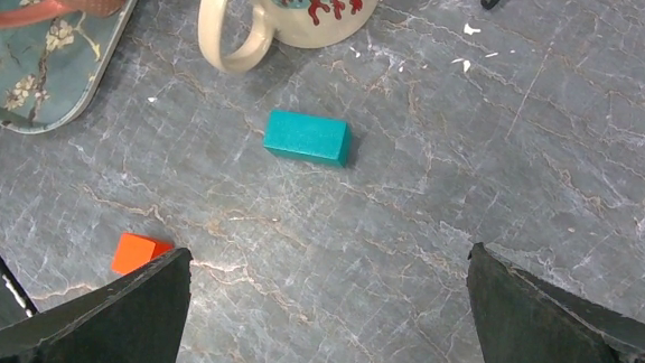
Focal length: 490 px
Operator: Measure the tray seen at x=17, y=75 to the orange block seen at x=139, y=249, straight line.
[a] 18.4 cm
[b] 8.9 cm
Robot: [a]
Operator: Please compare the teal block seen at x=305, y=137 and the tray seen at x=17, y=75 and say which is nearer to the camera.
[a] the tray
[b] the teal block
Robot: [b]
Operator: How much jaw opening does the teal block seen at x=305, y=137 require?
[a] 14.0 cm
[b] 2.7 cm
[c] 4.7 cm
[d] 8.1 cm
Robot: [b]
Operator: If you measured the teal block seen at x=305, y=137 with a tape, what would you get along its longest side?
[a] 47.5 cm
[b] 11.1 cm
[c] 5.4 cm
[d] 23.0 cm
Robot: [c]
